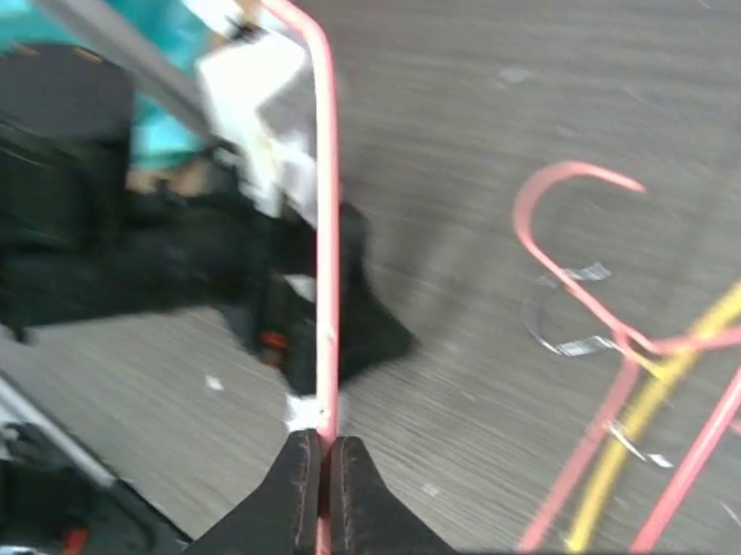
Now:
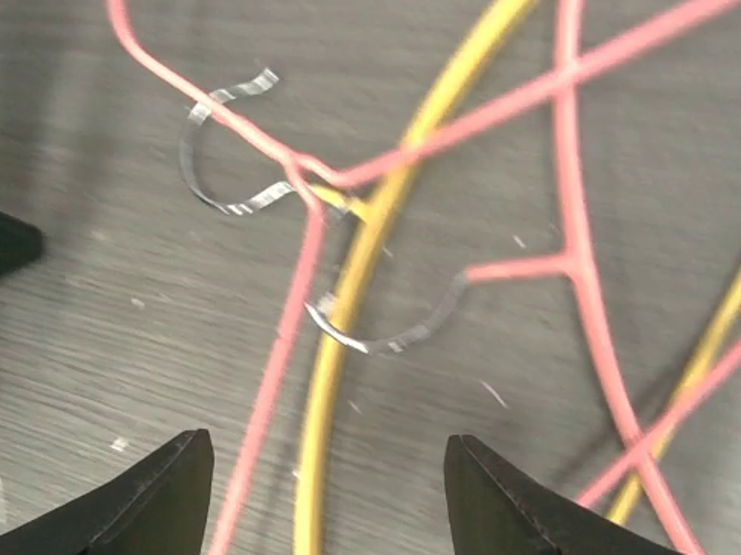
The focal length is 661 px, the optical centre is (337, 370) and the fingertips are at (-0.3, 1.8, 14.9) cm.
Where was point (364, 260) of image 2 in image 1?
[652, 404]
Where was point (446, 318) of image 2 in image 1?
[705, 455]
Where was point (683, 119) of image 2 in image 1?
out of view
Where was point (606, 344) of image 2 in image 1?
out of view
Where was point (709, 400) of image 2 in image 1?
out of view
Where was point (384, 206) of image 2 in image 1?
[672, 372]
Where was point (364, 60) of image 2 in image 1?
[671, 271]
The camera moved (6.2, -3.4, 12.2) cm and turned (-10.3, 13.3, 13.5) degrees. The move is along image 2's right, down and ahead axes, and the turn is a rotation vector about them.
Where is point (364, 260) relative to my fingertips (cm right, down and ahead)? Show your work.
Same point in image 1: (652, 404)
Lens distortion: small
Corrected for the turn = (652, 404) rotated by (10.3, -13.3, -13.5) degrees = (470, 234)
Parallax in x = 470 - 364 = 106 px
Pixels from centre = 470 - 337 = 133 px
Depth = (focal length * move right - pixels from centre * move ahead) / parallax = (661 * 6.2 - 133 * 12.2) / 106 = (4098.2 - 1622.6) / 106 = 2475.6 / 106 = 23.4 cm
Right of the camera = (x - centre x) * depth / focal length = (364 - 337) * 23.4 / 661 = 1.0 cm
Down from the camera = (y - centre y) * depth / focal length = (260 - 370) * 23.4 / 661 = -3.9 cm
From the fingertips = (right, down, depth) - fingertips = (1.0, -3.9, 23.4) - (-0.3, 1.8, 14.9) = (1.3, -5.7, 8.5) cm
Would the fingertips close on that exact spot? no
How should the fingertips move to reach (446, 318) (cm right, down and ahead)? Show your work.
Same point in image 1: (705, 455)
Lens distortion: too large to triangulate
Estimated depth ≈ 22.4 cm
Right of the camera = (x - centre x) * depth / focal length = (446 - 337) * 22.4 / 661 = 3.7 cm
Down from the camera = (y - centre y) * depth / focal length = (318 - 370) * 22.4 / 661 = -1.8 cm
From the fingertips = (right, down, depth) - fingertips = (3.7, -1.8, 22.4) - (-0.3, 1.8, 14.9) = (4.0, -3.6, 7.5) cm
Would the fingertips close on that exact spot? no
